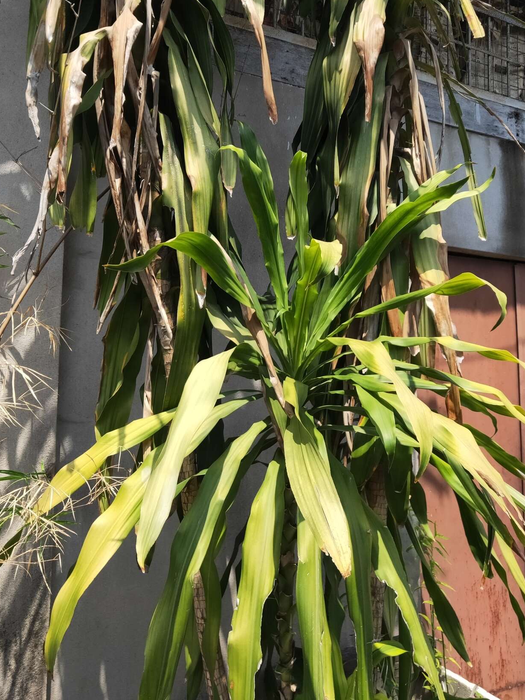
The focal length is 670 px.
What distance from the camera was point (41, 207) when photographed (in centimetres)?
122

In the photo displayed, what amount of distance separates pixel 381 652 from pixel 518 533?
407 millimetres

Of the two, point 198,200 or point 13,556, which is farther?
point 13,556

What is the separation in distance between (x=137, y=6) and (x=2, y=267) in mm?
737

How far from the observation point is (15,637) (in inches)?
65.7

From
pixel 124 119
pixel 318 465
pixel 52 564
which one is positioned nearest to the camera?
pixel 318 465

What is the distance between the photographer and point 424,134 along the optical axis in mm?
1582

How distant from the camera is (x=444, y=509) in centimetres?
253

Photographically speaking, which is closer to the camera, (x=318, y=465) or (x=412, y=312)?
(x=318, y=465)

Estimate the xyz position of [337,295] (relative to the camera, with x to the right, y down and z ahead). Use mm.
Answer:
(152, -110, 1338)

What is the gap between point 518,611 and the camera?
137cm

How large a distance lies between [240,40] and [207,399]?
4.85 ft

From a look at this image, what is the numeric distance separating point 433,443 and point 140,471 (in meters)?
0.52

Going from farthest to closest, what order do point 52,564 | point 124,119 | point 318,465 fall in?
1. point 52,564
2. point 124,119
3. point 318,465

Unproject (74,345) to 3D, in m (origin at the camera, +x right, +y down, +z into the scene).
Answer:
(-0.51, -0.01, 1.84)

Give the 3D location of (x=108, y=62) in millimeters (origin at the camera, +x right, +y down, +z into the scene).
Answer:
(-291, -544, 1260)

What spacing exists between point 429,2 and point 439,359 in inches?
49.4

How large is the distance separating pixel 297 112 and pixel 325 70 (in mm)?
672

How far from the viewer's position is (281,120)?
7.33ft

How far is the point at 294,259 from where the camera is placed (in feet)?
5.28

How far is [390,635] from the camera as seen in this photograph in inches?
60.9

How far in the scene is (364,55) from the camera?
4.57 feet

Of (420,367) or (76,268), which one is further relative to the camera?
(76,268)
